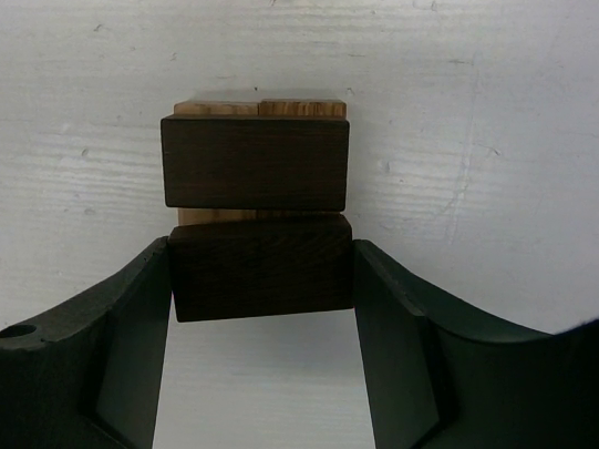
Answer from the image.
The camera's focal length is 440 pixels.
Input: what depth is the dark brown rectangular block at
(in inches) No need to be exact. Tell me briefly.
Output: The depth is 6in.
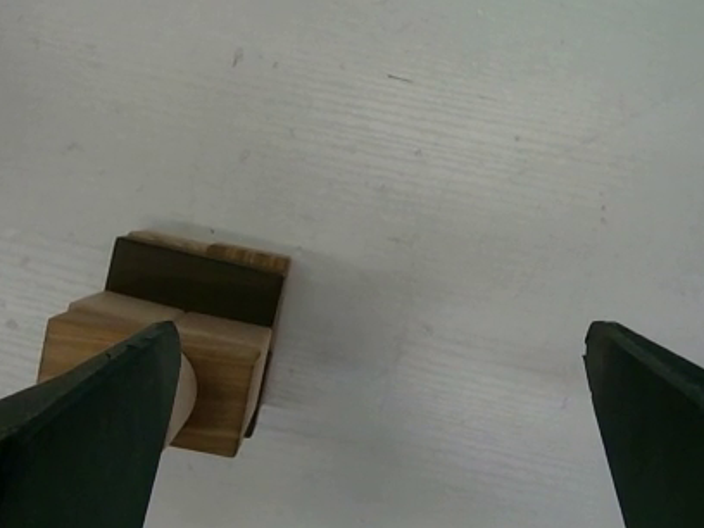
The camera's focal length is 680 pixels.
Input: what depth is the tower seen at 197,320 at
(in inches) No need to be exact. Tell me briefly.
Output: The depth is 9in.
